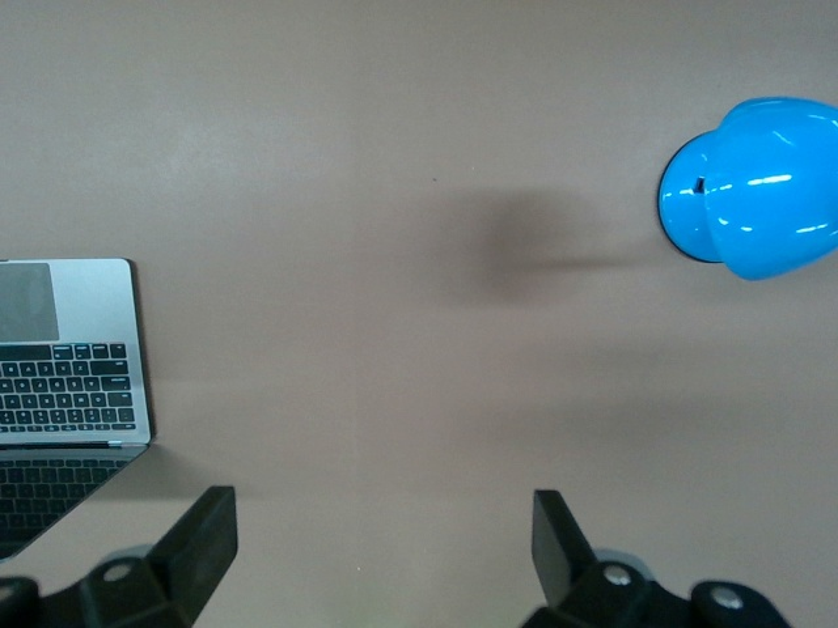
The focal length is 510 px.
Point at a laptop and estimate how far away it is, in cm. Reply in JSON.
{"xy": [73, 391], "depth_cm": 55.9}
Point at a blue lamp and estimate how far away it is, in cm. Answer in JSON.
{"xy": [749, 190], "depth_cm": 31.1}
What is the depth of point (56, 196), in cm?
53.0
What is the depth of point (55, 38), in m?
0.50
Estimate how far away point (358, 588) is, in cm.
61.5
